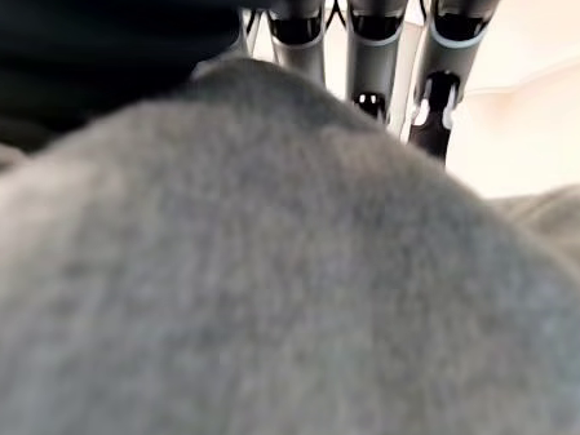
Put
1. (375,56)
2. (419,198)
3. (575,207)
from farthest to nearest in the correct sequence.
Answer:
(375,56)
(575,207)
(419,198)

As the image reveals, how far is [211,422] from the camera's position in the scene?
4.3cm

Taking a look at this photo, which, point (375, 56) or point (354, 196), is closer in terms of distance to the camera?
point (354, 196)

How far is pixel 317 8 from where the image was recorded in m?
0.10

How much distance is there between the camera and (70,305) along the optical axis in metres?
0.04

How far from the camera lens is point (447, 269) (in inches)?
2.42

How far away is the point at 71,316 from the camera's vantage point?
0.142ft

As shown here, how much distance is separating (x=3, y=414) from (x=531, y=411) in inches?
2.24

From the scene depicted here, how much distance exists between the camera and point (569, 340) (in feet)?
0.19

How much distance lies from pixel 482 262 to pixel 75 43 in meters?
0.07

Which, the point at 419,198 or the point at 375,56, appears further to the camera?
the point at 375,56

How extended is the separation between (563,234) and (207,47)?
87 mm

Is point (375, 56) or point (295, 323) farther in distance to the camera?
point (375, 56)

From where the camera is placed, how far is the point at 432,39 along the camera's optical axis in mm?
114

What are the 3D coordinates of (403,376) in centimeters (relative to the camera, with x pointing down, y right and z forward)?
(1.9, 1.4, 5.0)

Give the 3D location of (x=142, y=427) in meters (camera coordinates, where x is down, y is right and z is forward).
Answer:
(0.021, -0.015, 0.041)

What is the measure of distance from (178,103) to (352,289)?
3.8cm

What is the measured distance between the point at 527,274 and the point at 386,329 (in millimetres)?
26

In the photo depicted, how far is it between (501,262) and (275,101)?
0.04 m

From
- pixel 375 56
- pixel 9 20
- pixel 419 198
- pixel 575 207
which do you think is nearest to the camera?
pixel 9 20

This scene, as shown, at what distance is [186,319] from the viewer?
0.05 meters

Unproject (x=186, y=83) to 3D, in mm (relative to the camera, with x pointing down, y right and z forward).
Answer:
(-22, -17, 67)

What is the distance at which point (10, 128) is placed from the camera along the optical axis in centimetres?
6.1
